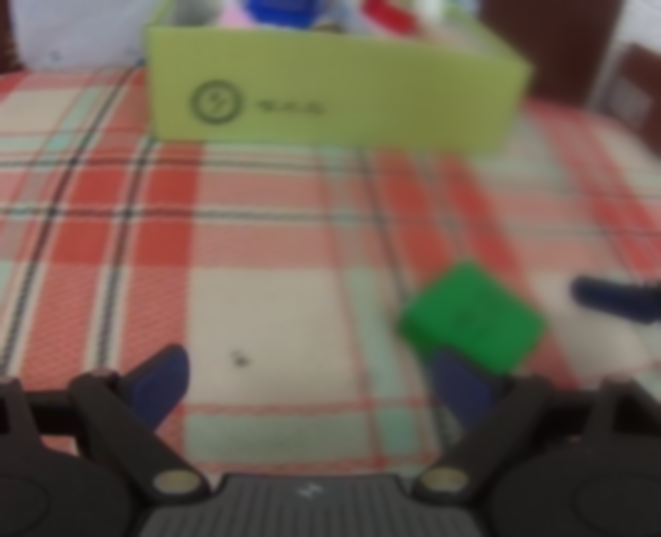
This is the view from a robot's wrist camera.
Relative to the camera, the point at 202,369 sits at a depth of 19.8 centimeters.
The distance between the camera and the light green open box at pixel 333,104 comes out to 30.2 centimeters.
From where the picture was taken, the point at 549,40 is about 44.2 centimeters away.
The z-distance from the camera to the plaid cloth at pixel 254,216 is 26.6 centimeters.
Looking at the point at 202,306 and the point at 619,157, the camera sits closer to the point at 202,306.
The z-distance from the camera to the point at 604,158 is 41.1 centimeters.
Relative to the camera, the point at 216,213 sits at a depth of 26.3 centimeters.
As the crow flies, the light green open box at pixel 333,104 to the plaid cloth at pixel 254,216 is 10.3 centimeters.
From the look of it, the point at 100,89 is 34.2 centimeters from the camera.
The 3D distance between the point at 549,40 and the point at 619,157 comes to 16.0 centimeters.
